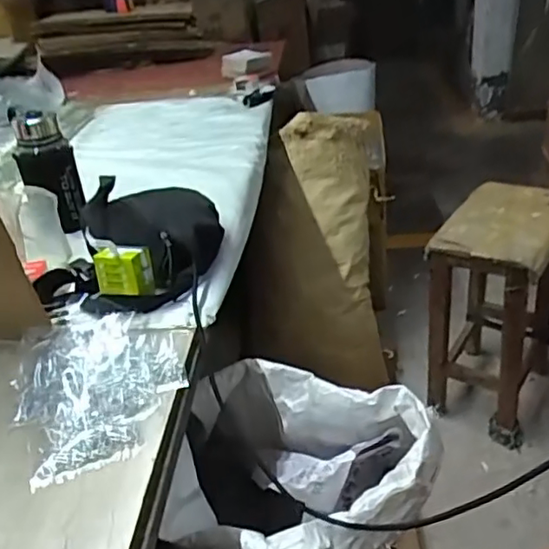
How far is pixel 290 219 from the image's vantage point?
5.085 ft

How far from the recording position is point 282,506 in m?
0.772

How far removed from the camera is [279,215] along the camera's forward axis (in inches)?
60.43

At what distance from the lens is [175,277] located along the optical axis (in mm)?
753

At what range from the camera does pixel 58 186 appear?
3.124 ft

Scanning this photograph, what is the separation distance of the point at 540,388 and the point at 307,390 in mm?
1220

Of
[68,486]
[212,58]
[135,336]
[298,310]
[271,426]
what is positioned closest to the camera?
[68,486]

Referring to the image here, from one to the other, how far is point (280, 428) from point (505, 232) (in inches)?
32.48

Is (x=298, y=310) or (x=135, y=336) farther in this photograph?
(x=298, y=310)

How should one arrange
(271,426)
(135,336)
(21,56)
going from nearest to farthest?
1. (135,336)
2. (271,426)
3. (21,56)

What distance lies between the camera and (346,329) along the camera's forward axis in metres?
1.646

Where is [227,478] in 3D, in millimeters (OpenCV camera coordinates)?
(-70, 304, 897)

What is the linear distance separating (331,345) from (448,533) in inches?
21.50

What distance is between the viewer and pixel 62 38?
7.238 feet

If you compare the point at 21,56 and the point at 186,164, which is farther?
the point at 21,56

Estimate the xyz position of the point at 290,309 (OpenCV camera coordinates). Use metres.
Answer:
(0.040, 0.088, 1.540)

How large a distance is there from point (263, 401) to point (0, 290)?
34.3 centimetres

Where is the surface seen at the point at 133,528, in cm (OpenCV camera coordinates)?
(-10.7, 19.2, 45.2)

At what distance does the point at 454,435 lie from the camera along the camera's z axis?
5.191 feet

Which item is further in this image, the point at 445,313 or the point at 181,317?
the point at 445,313

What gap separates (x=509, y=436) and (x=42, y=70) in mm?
1679

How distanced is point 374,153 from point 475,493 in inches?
59.07

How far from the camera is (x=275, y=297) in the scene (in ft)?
4.936
